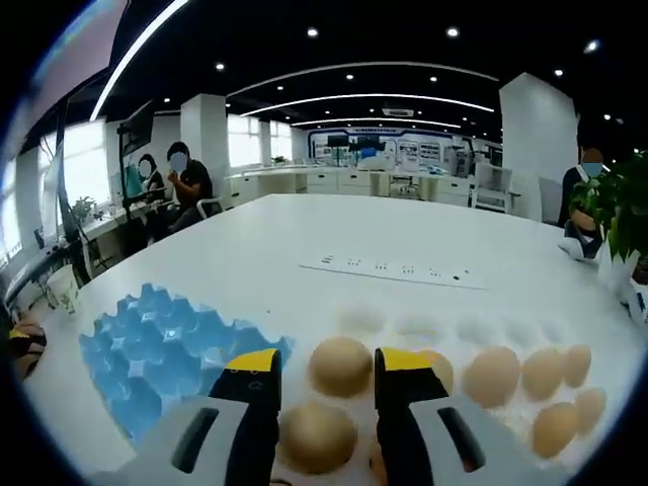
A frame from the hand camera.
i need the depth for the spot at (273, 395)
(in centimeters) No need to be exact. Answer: 7 centimeters
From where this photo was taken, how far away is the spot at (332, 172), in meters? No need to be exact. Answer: 2.43 meters
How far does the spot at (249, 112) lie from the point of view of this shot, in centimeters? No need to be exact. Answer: 473 centimeters
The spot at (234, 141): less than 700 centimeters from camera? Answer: yes
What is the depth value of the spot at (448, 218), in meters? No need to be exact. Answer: 0.56 meters
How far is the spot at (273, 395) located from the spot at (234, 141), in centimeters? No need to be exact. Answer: 623 centimeters
